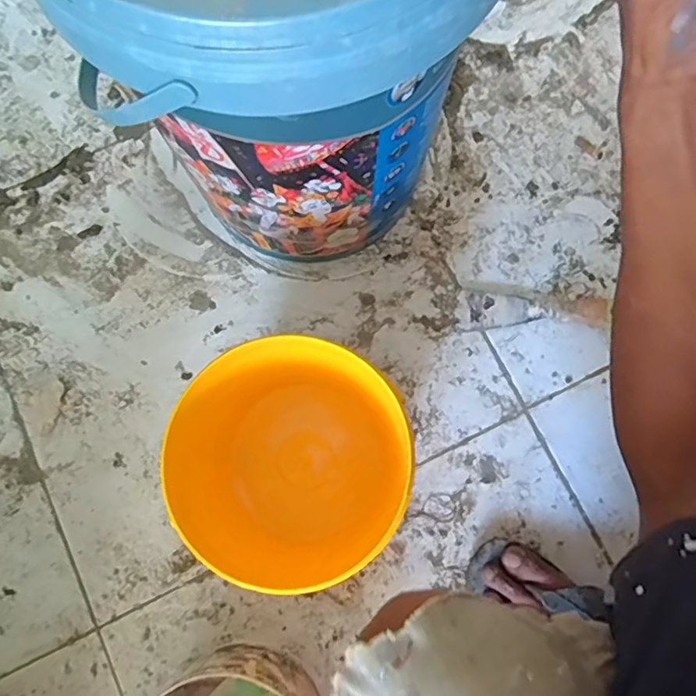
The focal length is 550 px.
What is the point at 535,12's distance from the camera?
684 millimetres

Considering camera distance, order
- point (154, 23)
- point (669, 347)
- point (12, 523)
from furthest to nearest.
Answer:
point (12, 523) > point (669, 347) > point (154, 23)

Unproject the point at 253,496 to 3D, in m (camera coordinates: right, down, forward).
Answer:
(-0.085, 0.133, 0.492)

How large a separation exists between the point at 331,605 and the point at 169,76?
48.4 centimetres

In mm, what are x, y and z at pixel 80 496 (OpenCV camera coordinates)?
(-279, 155, 575)

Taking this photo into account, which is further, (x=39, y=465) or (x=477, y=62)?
(x=477, y=62)

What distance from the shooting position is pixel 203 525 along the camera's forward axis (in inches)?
16.50

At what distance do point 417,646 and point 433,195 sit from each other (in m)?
0.53

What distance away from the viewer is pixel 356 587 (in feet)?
1.82

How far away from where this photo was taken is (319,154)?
15.62 inches

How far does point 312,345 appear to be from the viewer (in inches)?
16.70

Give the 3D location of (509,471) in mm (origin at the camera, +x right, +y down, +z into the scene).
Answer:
(170, 131, 583)

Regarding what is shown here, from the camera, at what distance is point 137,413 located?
591 millimetres

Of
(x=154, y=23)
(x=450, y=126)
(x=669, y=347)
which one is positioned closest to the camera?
(x=154, y=23)

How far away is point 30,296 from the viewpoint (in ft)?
2.02

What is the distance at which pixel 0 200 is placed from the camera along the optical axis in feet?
2.08

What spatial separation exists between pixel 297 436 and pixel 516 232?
1.116 ft

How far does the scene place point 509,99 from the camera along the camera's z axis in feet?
2.20

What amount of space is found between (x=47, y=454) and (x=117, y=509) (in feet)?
0.31

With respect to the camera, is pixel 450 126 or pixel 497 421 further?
pixel 450 126

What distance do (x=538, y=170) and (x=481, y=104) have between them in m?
0.11

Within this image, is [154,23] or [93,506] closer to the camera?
[154,23]

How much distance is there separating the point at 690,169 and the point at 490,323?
31.6 cm
